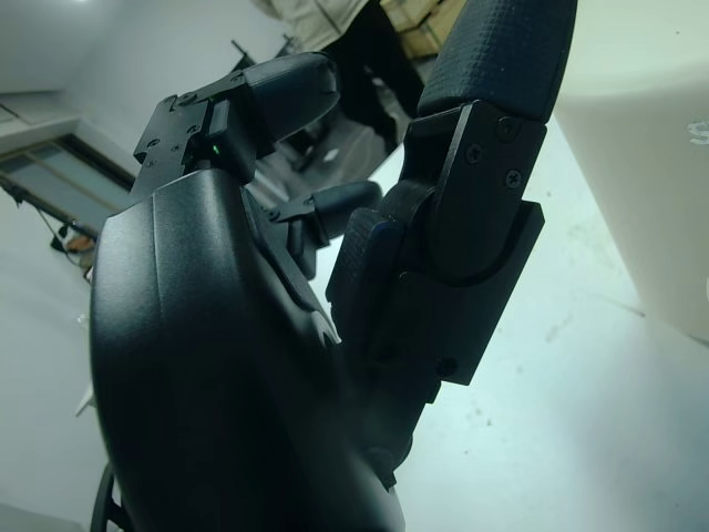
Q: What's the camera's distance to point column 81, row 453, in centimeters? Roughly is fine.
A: Point column 81, row 453 sits about 173 centimeters away.
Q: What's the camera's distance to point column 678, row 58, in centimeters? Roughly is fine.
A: Point column 678, row 58 sits about 8 centimeters away.
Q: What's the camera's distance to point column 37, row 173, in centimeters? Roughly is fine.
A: Point column 37, row 173 sits about 305 centimeters away.
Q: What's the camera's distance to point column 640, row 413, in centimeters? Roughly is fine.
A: Point column 640, row 413 sits about 17 centimeters away.
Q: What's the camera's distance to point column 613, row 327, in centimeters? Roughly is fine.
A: Point column 613, row 327 sits about 21 centimeters away.
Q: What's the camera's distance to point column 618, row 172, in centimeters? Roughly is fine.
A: Point column 618, row 172 sits about 11 centimeters away.
